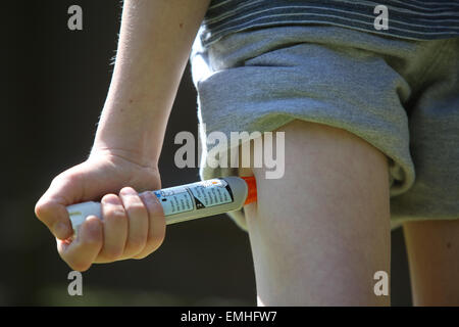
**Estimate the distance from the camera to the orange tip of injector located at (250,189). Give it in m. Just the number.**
0.718

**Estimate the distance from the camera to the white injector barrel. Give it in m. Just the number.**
0.697

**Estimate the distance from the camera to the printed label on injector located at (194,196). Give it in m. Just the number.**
0.703

